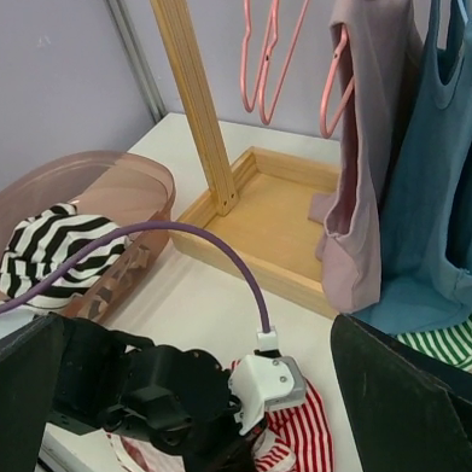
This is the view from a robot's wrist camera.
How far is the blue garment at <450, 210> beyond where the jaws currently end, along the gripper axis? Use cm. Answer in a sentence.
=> In the gripper's forward direction, the gap from the tips to the blue garment at <450, 210> measures 20 cm.
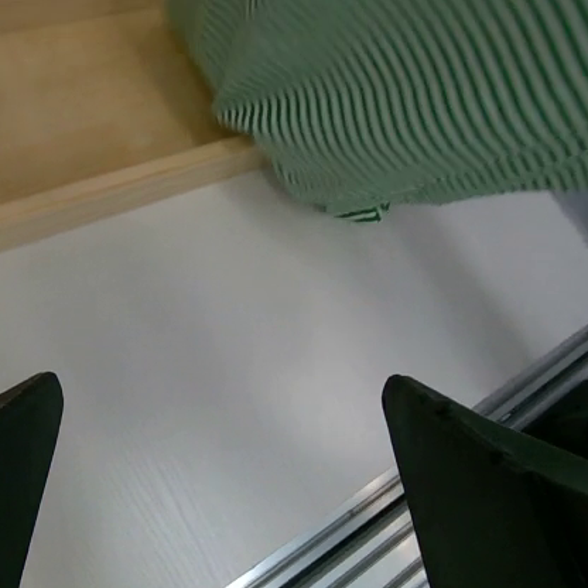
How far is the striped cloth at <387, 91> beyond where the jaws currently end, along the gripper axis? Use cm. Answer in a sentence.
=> In the gripper's forward direction, the gap from the tips to the striped cloth at <387, 91> measures 30 cm.
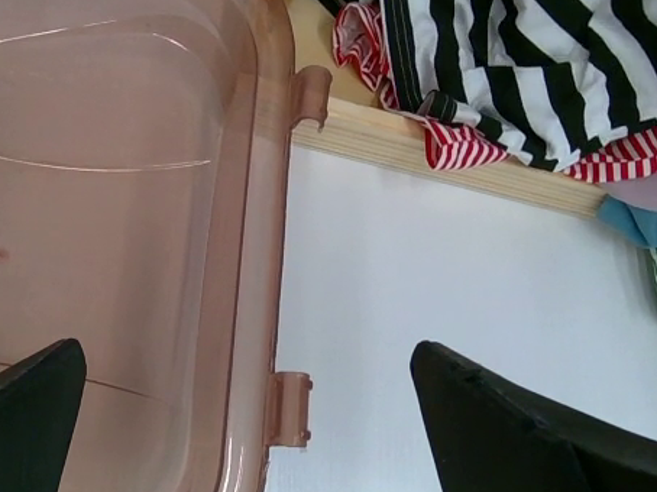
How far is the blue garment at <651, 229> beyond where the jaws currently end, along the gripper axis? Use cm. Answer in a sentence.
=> In the gripper's forward direction, the gap from the tips to the blue garment at <651, 229> measures 25 cm.
